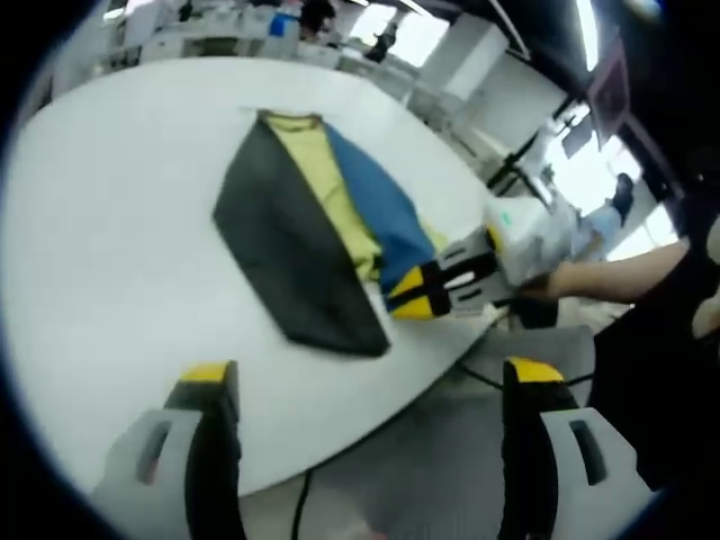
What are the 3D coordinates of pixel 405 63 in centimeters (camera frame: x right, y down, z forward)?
(38.4, -209.1, 183.7)

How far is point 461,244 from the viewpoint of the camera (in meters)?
0.243

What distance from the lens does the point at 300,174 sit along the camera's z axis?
28.0 cm

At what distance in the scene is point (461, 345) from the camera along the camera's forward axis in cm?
28.7

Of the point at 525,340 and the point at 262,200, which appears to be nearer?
the point at 262,200

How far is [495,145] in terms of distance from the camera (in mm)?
2012

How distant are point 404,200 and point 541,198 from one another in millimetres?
619

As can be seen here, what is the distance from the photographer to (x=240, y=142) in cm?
30.9

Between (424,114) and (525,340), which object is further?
(424,114)

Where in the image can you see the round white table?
(102, 282)

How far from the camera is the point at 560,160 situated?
2.474 metres

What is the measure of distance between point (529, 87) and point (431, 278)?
519.1 centimetres

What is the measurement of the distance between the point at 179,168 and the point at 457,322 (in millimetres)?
440

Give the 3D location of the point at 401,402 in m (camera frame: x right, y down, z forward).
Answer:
(0.032, 0.139, 0.209)

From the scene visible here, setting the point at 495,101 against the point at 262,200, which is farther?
the point at 495,101

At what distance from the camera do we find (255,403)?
15.3 cm

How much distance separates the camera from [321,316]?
206 millimetres

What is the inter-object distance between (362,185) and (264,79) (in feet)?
1.812
